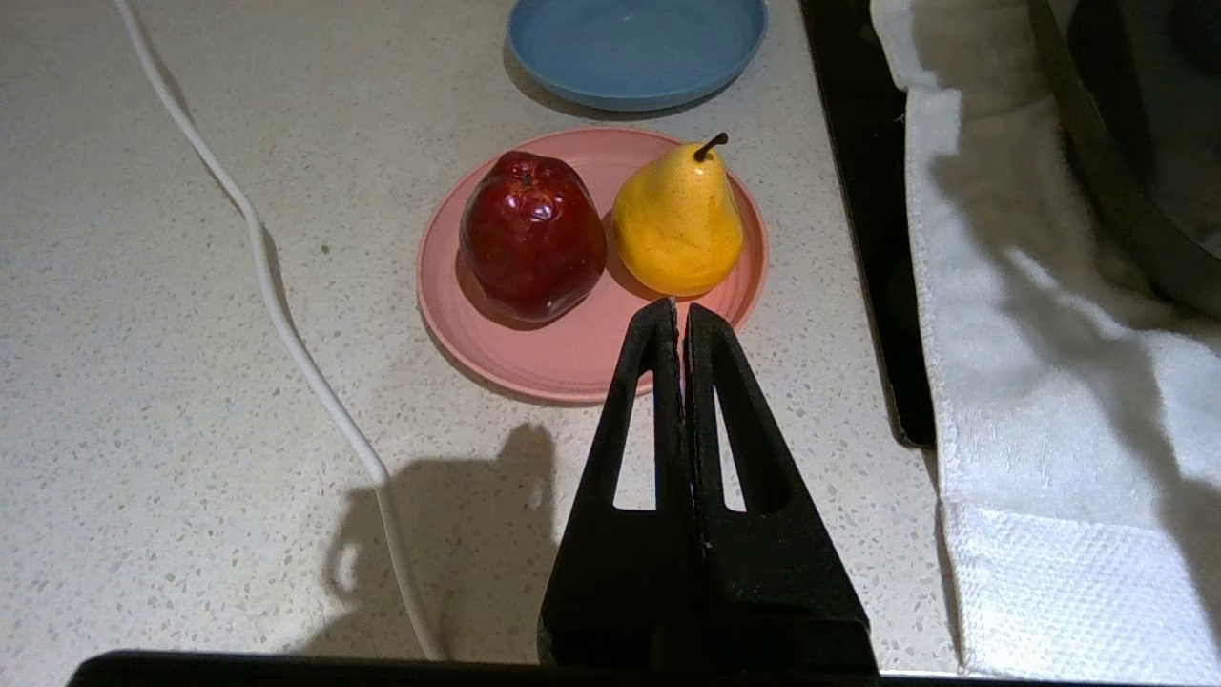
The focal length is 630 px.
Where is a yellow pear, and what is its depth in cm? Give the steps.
Pixel: (680, 219)
Edges: (613, 232), (739, 210)
Span in the image = √((739 − 613)² + (232 − 210)²) = 128 px
Physical span ≈ 6.8 cm
Distance = focal length × physical span ÷ span in the image = 630 × 6.8 ÷ 128 = 33.5 cm
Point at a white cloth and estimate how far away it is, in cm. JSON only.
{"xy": [1030, 382], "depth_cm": 31.8}
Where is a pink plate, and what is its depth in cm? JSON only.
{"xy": [563, 354], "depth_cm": 35.2}
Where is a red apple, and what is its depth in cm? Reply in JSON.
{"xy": [531, 234], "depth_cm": 30.2}
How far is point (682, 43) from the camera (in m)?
0.511
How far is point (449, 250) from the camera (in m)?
0.386
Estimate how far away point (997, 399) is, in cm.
31.5
